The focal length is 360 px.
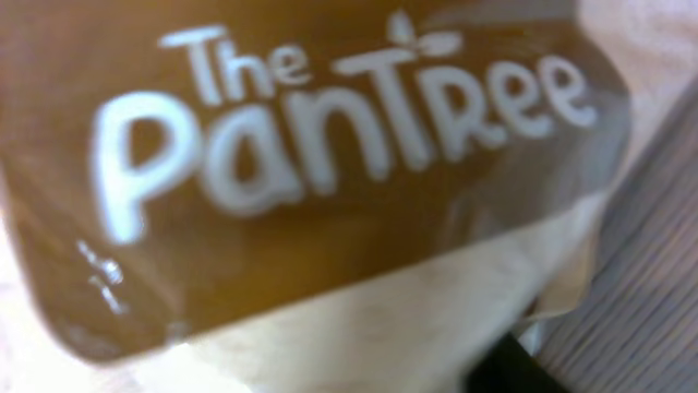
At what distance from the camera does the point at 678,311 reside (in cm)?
11.2

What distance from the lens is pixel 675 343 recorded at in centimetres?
11.7
